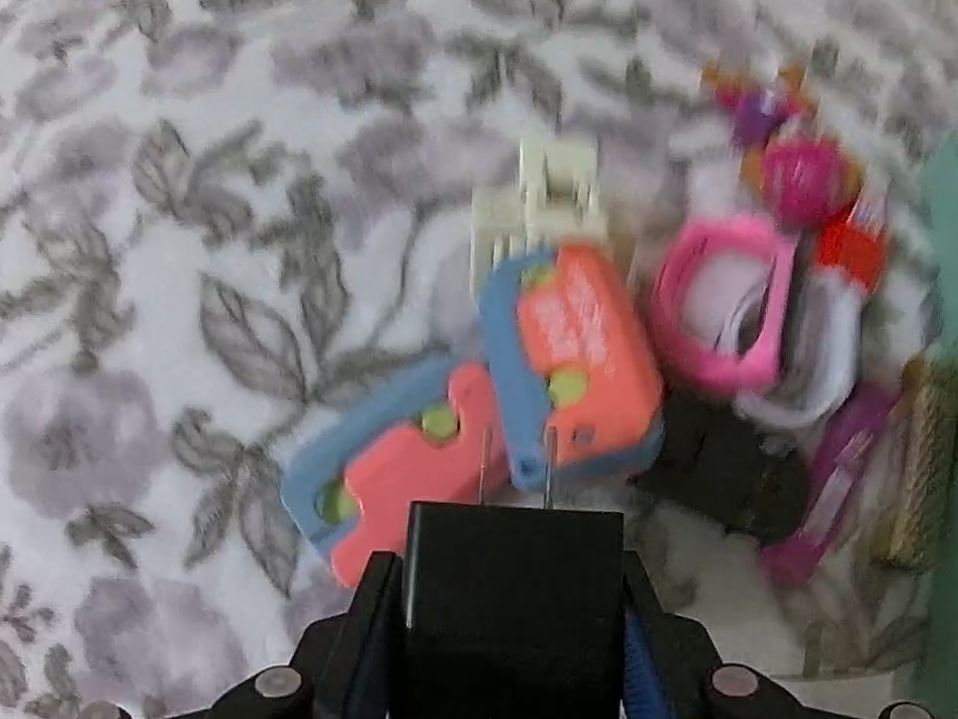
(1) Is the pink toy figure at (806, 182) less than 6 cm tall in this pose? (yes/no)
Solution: yes
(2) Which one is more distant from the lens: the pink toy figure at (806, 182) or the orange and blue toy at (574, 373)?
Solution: the pink toy figure
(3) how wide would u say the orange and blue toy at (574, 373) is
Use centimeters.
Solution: 4.2 cm
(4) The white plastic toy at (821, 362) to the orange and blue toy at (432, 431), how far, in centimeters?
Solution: 13.1 cm
